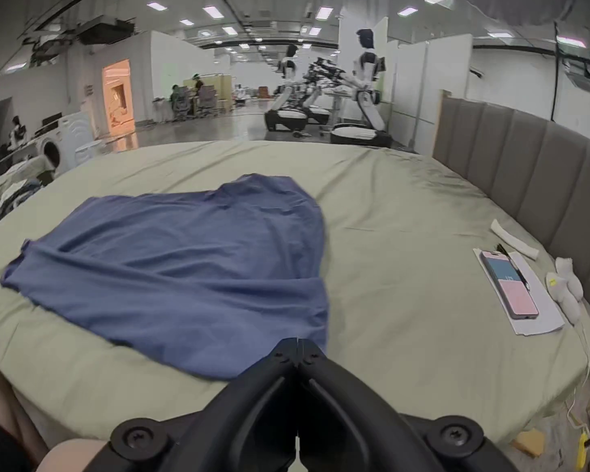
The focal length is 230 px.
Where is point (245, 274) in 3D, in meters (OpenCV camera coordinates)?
(-0.065, 0.050, 0.293)

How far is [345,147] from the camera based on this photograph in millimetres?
1012

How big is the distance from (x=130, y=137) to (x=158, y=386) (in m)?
6.454

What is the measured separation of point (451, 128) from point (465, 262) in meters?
0.856

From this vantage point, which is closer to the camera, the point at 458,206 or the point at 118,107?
the point at 458,206

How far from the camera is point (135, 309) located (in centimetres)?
23.5

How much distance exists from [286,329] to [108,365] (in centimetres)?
21.0

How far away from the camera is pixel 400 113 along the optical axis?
10.921 feet

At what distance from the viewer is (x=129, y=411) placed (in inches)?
5.42

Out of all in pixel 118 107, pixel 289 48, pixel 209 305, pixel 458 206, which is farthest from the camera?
pixel 118 107

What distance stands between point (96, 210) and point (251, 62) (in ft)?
26.726

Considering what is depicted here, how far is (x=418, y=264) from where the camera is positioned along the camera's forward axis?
345 mm

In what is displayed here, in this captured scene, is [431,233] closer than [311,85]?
Yes

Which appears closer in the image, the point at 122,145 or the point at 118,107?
the point at 122,145

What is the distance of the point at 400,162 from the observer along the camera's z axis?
0.870 meters

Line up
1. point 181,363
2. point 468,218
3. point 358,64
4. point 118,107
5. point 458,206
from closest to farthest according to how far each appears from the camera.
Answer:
point 181,363
point 468,218
point 458,206
point 358,64
point 118,107

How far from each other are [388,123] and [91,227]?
15.228ft

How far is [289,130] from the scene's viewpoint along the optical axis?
378.6cm

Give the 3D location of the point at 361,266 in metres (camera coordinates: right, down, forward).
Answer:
(0.100, 0.045, 0.335)

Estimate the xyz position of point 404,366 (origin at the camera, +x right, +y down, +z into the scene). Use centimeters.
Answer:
(11.7, 13.8, 20.1)

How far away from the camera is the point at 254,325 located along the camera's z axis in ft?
0.770

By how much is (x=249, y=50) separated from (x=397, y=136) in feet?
19.505

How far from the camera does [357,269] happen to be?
327mm
